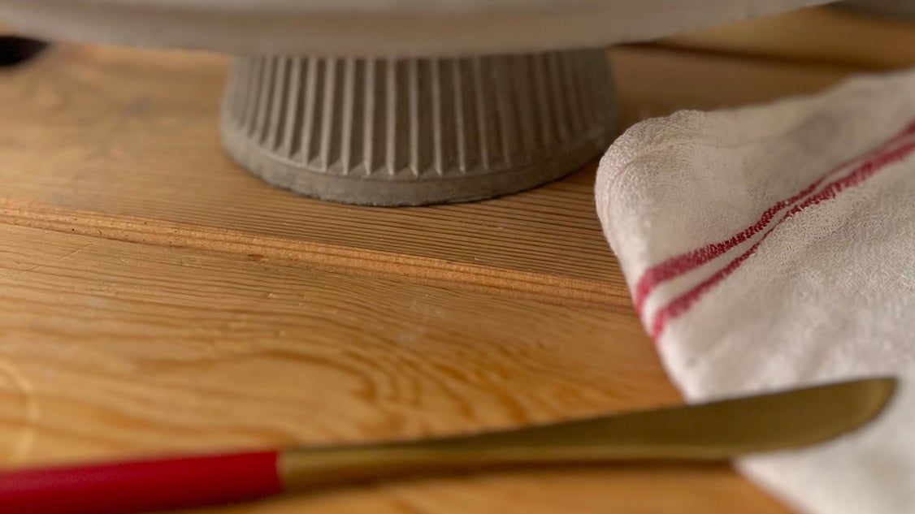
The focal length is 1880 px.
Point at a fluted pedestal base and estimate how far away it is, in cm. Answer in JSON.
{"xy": [418, 123], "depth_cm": 50.0}
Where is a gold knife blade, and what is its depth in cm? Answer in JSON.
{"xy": [611, 438], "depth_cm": 40.5}
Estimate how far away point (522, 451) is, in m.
0.403
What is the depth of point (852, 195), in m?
0.490
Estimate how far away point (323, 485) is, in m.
0.402
